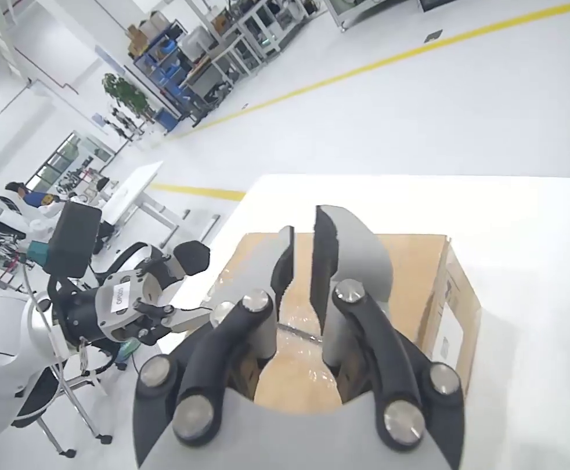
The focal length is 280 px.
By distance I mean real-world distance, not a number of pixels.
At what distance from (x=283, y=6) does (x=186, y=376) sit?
19.057 ft

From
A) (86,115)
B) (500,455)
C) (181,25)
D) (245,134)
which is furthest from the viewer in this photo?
(86,115)

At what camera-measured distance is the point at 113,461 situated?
1.539m

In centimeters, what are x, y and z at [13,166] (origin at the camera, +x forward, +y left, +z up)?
(578.5, 562.0, 141.5)

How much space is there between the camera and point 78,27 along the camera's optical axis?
474.8 cm

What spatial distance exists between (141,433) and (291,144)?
2428 mm

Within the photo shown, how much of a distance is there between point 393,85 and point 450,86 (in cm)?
47.0

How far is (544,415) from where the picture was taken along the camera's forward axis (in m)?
0.234

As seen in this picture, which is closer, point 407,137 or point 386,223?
point 386,223

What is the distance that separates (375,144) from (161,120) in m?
5.837

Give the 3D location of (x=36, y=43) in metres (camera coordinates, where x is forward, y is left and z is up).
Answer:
(5.437, 5.022, 3.847)

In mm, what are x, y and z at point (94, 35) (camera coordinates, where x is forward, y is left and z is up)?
(4854, 3393, 3542)

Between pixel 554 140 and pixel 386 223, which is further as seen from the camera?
pixel 554 140

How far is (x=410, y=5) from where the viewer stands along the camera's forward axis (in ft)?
7.975

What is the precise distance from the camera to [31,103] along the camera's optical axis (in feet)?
18.926

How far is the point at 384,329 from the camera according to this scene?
7.3 cm

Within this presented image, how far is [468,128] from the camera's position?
4.109 feet

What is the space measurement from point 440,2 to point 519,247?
9.058ft

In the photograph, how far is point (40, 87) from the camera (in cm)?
572.4

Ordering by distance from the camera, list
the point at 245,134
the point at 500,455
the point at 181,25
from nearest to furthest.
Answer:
the point at 500,455 < the point at 245,134 < the point at 181,25

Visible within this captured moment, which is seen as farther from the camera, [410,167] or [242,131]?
[242,131]

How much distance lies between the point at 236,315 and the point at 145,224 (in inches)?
151.43

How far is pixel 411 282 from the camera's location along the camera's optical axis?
22.8 centimetres
